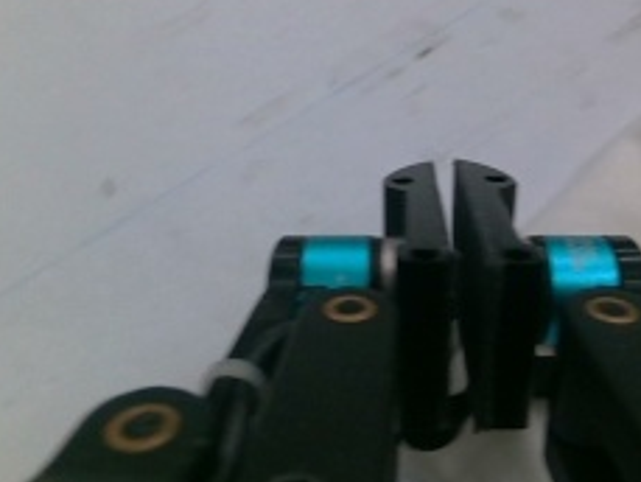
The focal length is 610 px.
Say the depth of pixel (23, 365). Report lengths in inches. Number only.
5.3

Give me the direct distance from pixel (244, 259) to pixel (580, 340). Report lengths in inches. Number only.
3.5

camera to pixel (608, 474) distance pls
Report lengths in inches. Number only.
2.7

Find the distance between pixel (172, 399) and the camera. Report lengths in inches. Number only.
2.6

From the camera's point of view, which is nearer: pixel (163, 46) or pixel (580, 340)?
pixel (580, 340)

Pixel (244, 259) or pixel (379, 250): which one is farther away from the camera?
pixel (244, 259)

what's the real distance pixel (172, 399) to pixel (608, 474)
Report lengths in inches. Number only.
2.0

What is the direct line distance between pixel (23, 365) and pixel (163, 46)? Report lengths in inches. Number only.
4.1

